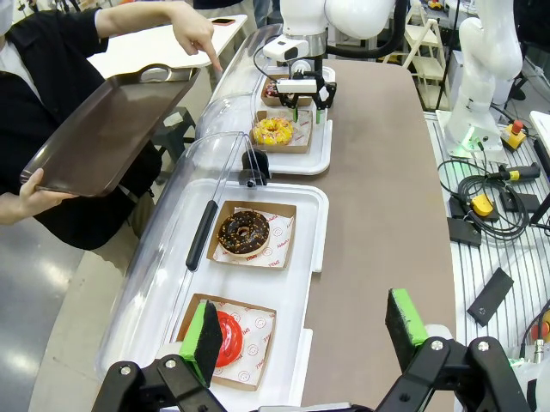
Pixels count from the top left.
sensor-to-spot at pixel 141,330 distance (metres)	0.339
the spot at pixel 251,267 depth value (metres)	0.522
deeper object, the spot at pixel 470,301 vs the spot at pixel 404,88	spot at pixel 404,88
